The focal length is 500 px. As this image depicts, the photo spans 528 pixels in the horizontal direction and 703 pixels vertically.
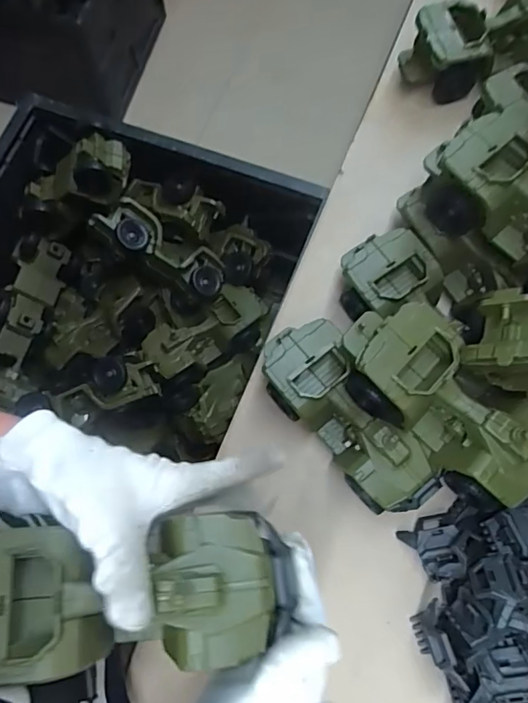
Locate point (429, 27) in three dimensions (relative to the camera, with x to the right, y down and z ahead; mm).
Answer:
(172, -340, 558)

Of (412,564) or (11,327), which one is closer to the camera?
(412,564)

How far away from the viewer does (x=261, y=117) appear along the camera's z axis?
178.7cm

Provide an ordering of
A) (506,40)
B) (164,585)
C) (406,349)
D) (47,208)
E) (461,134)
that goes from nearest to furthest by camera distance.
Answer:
(164,585)
(406,349)
(461,134)
(506,40)
(47,208)

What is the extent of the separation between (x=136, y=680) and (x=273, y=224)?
612 millimetres

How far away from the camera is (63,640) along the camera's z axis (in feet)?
0.859

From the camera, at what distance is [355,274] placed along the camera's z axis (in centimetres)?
48.3

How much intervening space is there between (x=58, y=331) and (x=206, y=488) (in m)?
0.477

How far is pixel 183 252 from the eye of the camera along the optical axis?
71.2 centimetres

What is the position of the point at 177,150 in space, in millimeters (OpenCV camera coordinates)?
(-112, -256, 652)

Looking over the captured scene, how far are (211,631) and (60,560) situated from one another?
92 millimetres

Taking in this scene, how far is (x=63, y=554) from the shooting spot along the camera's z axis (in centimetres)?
27.2

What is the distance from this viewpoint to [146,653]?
44.1 cm

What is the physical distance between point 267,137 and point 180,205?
1331 mm

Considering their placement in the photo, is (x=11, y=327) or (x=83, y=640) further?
(x=11, y=327)

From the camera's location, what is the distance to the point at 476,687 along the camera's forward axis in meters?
0.404

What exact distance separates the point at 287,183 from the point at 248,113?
4.247 feet

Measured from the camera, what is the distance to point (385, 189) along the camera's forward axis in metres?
0.577

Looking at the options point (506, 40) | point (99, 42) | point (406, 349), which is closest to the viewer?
point (406, 349)

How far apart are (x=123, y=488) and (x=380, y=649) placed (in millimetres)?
309

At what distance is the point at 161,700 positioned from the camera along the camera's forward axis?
43.1 centimetres

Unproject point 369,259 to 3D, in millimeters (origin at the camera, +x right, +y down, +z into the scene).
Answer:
(99, -86, 487)

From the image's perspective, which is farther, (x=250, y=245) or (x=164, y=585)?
(x=250, y=245)
